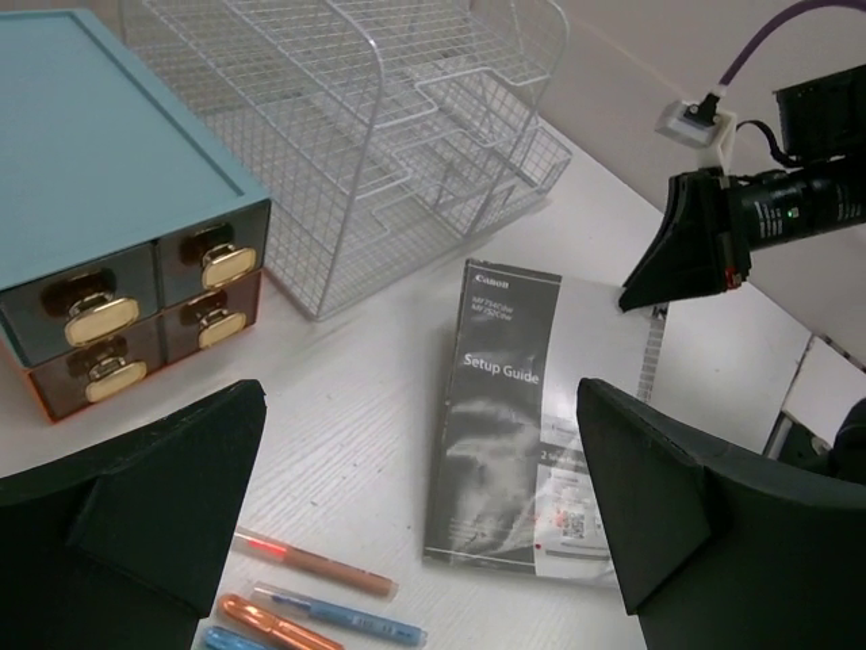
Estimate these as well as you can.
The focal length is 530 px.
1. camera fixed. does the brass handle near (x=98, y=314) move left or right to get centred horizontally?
right
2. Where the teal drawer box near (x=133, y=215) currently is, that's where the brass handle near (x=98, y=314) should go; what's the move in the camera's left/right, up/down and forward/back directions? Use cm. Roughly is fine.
right by 1 cm, up by 6 cm and forward by 1 cm
